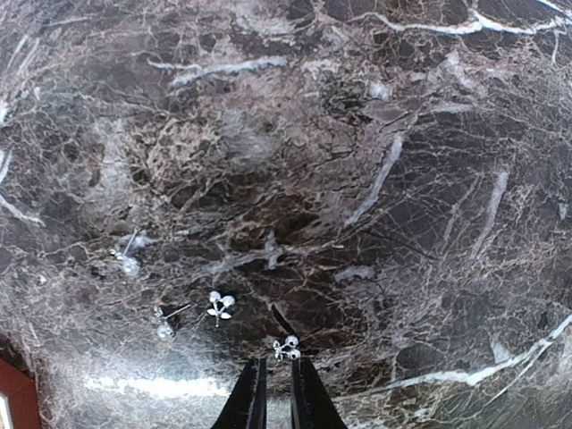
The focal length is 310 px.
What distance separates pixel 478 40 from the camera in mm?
110

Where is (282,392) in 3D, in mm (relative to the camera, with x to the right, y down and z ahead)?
(1, 46, 70)

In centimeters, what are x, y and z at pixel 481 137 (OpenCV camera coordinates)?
(8.8, -3.3, 10.9)

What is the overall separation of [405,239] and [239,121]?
0.08 metres

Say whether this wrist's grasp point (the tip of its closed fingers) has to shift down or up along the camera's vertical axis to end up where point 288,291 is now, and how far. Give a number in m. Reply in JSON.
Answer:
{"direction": "up", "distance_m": 0.024}

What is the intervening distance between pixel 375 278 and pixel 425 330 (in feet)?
0.11

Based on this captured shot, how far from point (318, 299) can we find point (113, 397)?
107mm

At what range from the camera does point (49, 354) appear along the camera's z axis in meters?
0.11

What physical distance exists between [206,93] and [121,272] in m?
0.08

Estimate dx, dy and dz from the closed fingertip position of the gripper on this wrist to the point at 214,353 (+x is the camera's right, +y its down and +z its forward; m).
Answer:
(-0.025, 0.002, 0.017)

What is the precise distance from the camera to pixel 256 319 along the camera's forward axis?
0.362ft

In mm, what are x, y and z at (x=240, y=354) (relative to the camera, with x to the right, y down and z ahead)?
(-14, 54, 110)

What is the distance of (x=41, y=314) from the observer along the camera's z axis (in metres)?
0.11

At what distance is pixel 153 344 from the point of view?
112 millimetres

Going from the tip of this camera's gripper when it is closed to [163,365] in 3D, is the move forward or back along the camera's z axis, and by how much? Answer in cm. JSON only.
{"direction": "forward", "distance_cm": 1.8}

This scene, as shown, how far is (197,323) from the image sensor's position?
4.38 inches

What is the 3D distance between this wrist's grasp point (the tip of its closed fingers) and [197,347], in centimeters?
3.6

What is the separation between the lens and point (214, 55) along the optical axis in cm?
11.4

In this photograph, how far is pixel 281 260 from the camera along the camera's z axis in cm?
11.1

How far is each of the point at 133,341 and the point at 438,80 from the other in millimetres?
170

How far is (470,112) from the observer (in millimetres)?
109

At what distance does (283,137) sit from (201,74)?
4.4cm
